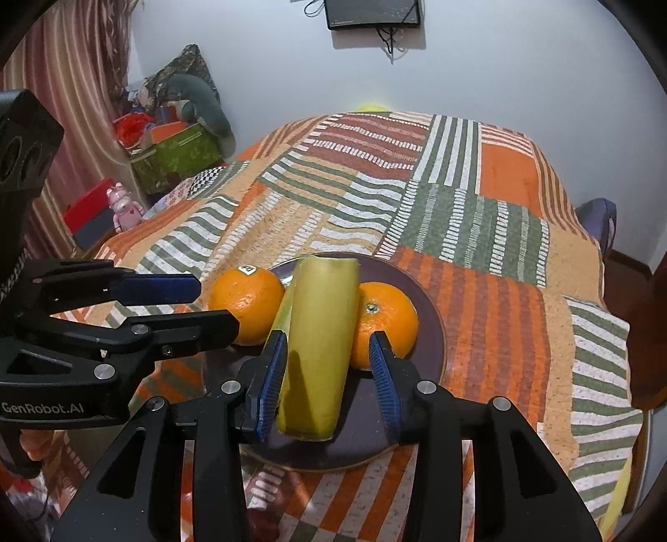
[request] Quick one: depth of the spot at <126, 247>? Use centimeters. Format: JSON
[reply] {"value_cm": 29.6}
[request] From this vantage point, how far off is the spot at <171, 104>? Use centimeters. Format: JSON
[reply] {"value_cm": 103.5}
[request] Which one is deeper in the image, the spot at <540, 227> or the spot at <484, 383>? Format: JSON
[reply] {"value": "spot at <540, 227>"}
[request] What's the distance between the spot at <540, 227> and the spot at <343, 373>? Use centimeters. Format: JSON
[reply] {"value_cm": 32.0}
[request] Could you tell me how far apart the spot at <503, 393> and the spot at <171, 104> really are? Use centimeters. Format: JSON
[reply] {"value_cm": 172.8}
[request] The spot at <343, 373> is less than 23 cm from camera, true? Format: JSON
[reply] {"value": true}
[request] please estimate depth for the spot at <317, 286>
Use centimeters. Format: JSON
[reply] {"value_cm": 14.5}
